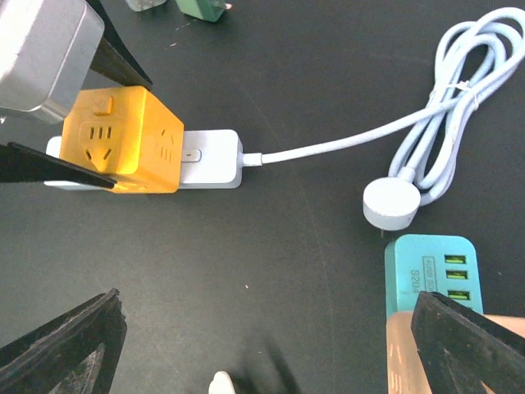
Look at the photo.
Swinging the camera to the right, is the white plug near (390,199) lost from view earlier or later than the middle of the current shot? later
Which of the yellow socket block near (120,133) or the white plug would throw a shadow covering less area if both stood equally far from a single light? the white plug
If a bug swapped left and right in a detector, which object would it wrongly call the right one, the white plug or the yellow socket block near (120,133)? the yellow socket block
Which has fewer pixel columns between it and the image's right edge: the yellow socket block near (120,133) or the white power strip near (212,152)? the white power strip
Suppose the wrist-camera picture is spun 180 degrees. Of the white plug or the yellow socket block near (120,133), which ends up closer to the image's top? the white plug
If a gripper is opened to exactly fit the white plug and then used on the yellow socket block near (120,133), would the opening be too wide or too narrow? too narrow
